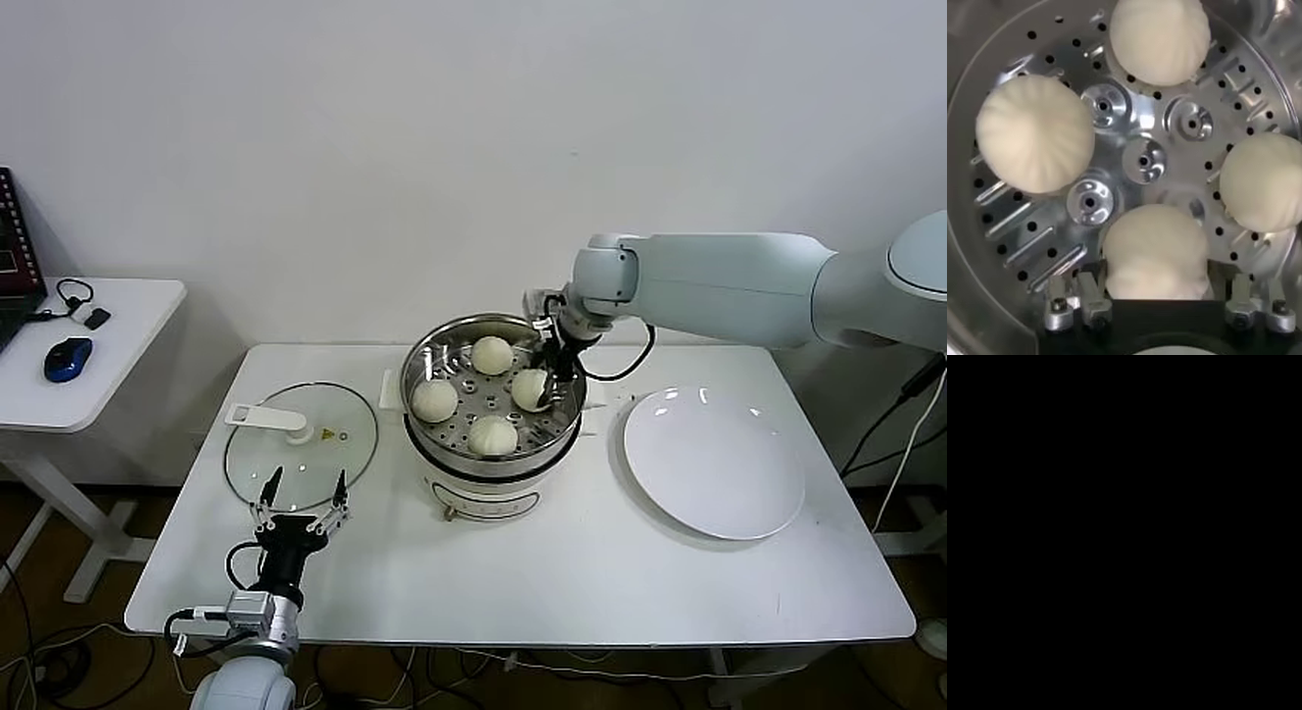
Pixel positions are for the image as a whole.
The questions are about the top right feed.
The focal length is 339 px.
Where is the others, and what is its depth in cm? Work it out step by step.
Location: (1034, 133)
Endpoints: (988, 94), (1081, 172)
Span in pixels = √((1081 - 988)² + (172 - 94)²) = 121 px
Actual span ≈ 7.3 cm
Distance from the camera = focal length × actual span / span in pixels = 339 × 7.3 / 121 = 20.5 cm
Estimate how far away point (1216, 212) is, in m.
0.271
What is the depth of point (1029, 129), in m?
0.197
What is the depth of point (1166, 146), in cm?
26.6
